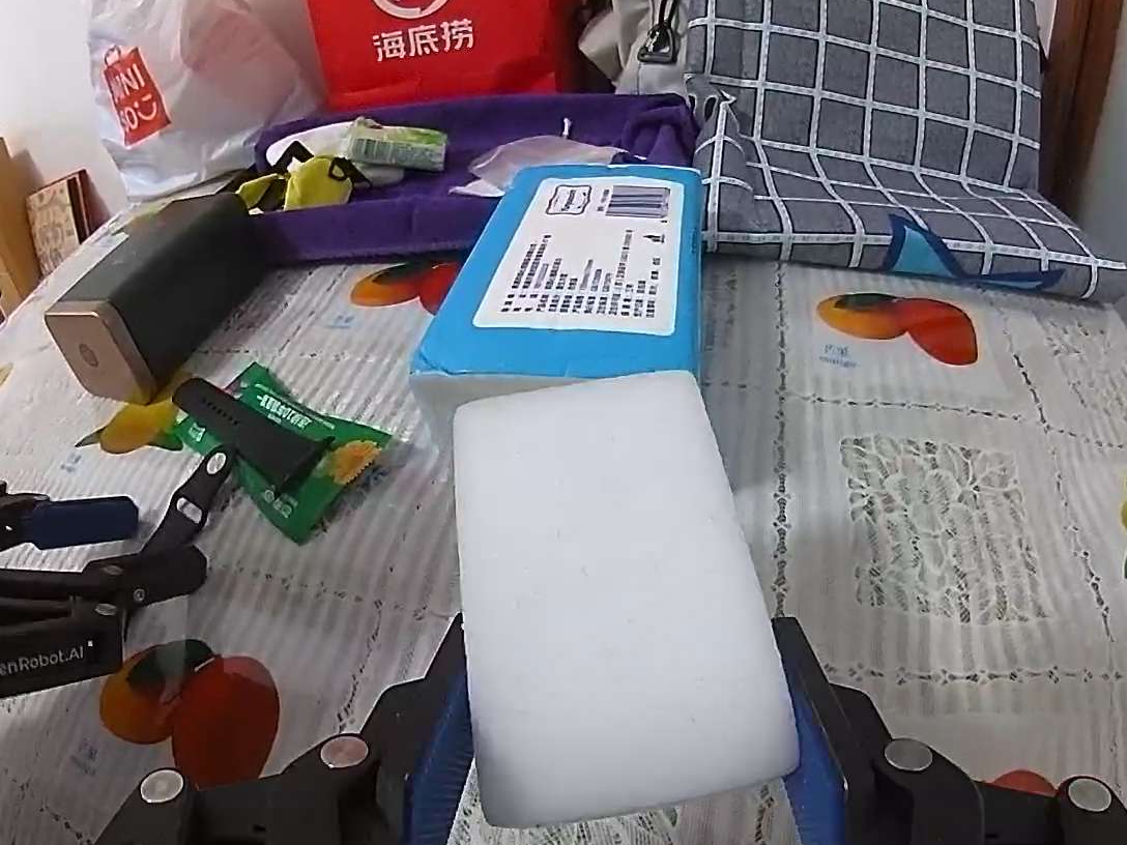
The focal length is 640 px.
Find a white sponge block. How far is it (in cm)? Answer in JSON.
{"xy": [627, 681], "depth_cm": 9.4}
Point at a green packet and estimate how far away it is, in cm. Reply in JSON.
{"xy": [299, 508], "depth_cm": 21.2}
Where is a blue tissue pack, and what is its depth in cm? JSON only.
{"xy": [581, 275], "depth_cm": 21.1}
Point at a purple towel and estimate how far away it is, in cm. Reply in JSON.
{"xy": [414, 214], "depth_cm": 31.3}
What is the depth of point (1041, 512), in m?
0.210
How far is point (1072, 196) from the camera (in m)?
0.499
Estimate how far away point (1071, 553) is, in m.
0.196
